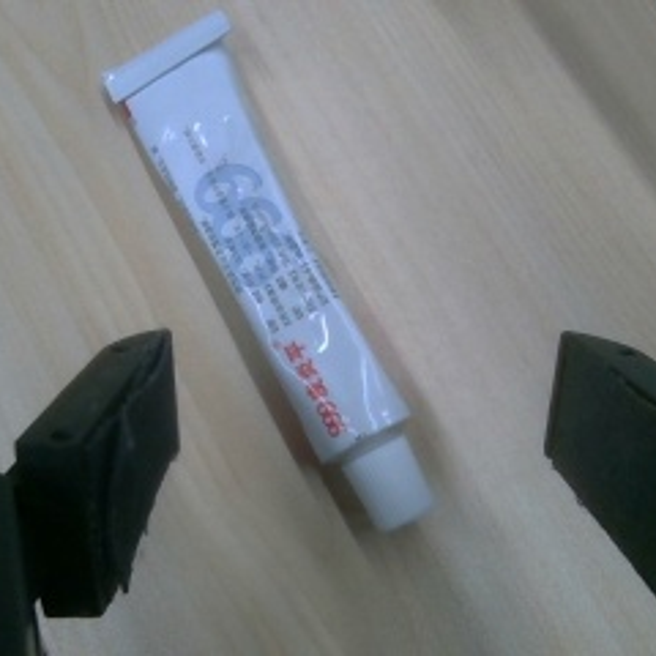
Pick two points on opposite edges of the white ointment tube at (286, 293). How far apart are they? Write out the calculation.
Physical size ≈ 12.5 cm
Edges: (161, 43), (402, 524)
Size in the image = √((402 - 161)² + (524 - 43)²) = 538 px
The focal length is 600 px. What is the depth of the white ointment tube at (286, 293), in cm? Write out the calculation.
Depth = focal length × physical size / size in the image = 600 × 12.5 / 538 = 13.9 cm
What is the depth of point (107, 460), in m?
0.07
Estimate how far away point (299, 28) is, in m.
0.16
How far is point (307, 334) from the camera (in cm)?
12.3
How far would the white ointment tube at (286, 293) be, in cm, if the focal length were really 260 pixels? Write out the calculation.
Depth = focal length × physical size / size in the image = 260 × 12.5 / 538 = 6.0 cm
